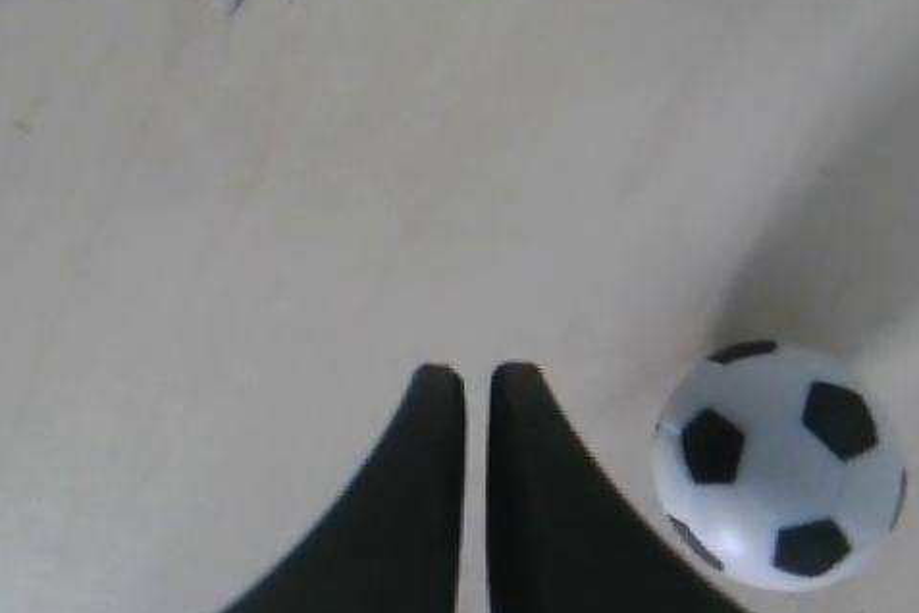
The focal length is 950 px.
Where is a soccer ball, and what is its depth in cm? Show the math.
Location: (781, 475)
Opposite edges: (685, 539), (868, 398)
Apparent span = √((868 − 685)² + (539 − 398)²) = 231 px
Actual span ≈ 3.2 cm
Distance = focal length × actual span ÷ apparent span = 950 × 3.2 ÷ 231 = 13.2 cm
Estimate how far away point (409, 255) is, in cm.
14.7
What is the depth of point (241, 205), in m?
0.143
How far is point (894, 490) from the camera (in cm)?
13.0
